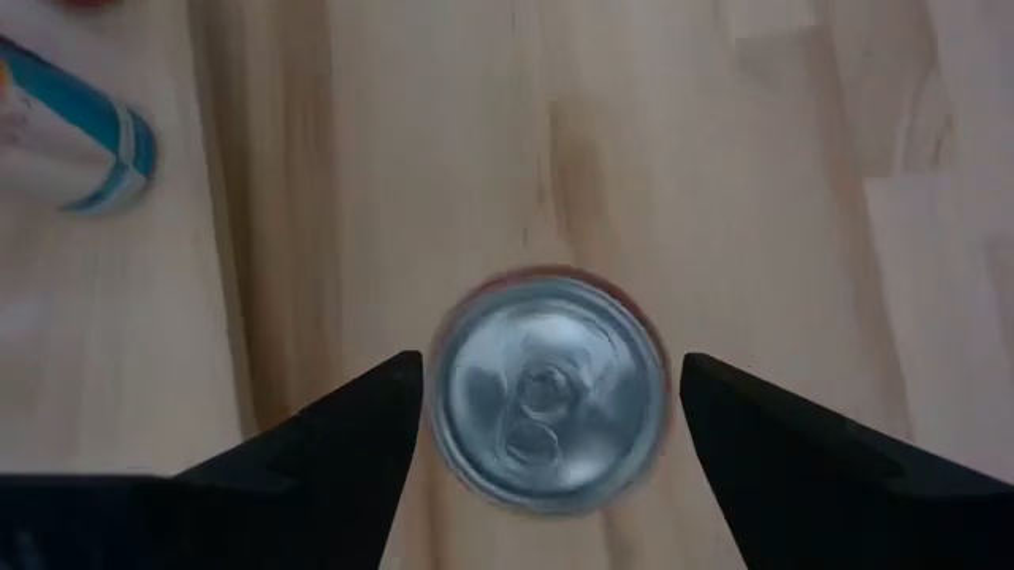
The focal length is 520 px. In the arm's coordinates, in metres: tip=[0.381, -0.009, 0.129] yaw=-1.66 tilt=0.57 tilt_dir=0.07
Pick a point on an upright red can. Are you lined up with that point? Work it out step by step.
Upright red can: at (552, 393)
Where the gripper would land: (558, 380)
Offset right in the image: about -0.002 m
Offset up in the image: about -0.002 m
Image right, in the arm's axes = (cos(yaw), sin(yaw)) = (cos(-1.66), sin(-1.66)) = (-0.089, -0.996)
Image up, in the arm's axes = (-sin(yaw), cos(yaw)) = (0.996, -0.089)
Move = offset right * image right + offset up * image up = -0.002 * (-0.089, -0.996) + (-0.002) * (0.996, -0.089) = (-0.002, 0.002) m
Goal = tip + move = (0.381, -0.009) + (-0.002, 0.002) = (0.379, -0.007) m
Distance to move = sqrt((-0.002)^2 + 0.002^2) = 0.003 m
Lined up (within 0.02 m)? 0.003 < 0.02, so yes
